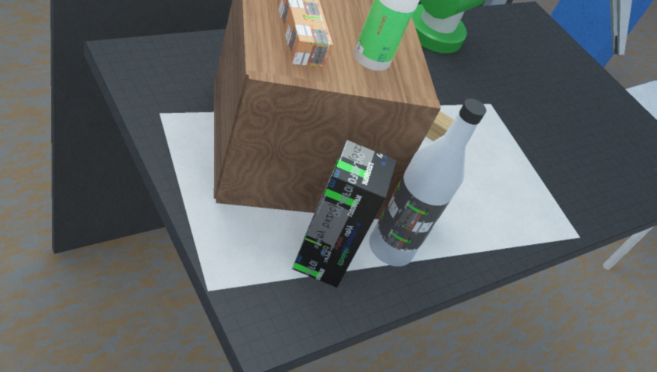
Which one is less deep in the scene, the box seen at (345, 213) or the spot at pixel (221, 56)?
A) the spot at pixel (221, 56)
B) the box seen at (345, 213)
B
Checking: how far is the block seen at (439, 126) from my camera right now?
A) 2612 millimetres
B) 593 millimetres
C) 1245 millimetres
C
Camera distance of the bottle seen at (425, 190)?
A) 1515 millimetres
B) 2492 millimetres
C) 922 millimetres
C
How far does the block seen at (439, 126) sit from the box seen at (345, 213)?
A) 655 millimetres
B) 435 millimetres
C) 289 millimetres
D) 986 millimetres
B
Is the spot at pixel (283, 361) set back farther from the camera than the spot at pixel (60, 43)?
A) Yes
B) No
B
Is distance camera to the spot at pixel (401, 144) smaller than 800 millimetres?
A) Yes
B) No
B
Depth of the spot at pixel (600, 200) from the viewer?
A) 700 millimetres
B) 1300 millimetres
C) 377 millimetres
B
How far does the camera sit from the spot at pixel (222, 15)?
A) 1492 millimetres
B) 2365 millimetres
A
